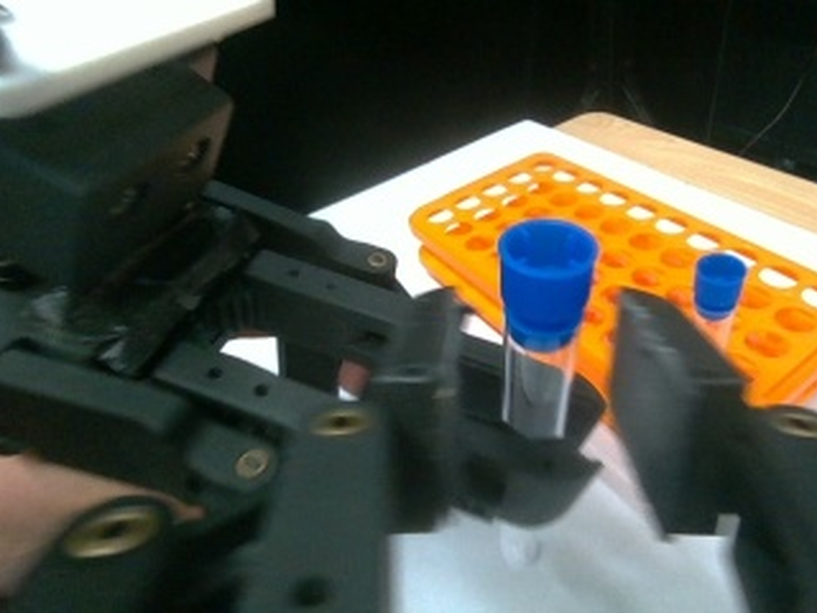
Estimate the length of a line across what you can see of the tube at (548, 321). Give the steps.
Real span ≈ 4.0 cm
Edge pixels: (548, 220), (548, 438)
Apparent span = 438 - 220 = 218 px
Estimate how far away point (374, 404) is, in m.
0.091
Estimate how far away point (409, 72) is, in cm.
112.9
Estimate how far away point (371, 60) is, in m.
1.050
